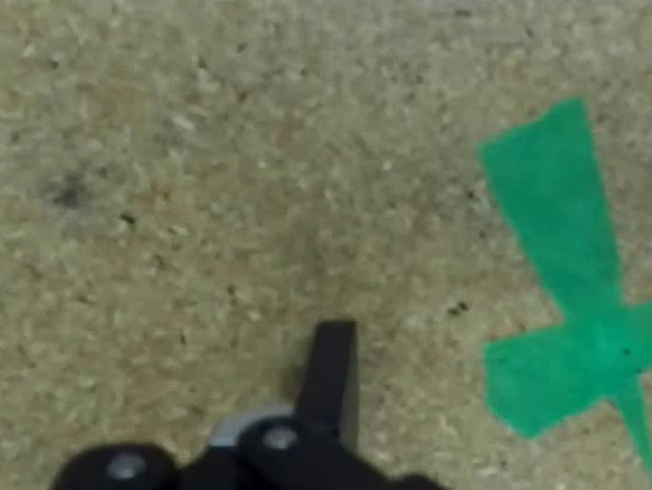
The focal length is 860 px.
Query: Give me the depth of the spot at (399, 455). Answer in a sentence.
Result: The depth of the spot at (399, 455) is 0.161 m.
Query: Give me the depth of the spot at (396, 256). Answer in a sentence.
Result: The depth of the spot at (396, 256) is 0.160 m.
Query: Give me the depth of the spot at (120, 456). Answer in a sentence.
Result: The depth of the spot at (120, 456) is 0.111 m.
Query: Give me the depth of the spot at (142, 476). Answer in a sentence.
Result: The depth of the spot at (142, 476) is 0.108 m.
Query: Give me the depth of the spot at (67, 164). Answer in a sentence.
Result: The depth of the spot at (67, 164) is 0.154 m.
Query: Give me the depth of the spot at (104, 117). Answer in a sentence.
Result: The depth of the spot at (104, 117) is 0.155 m.
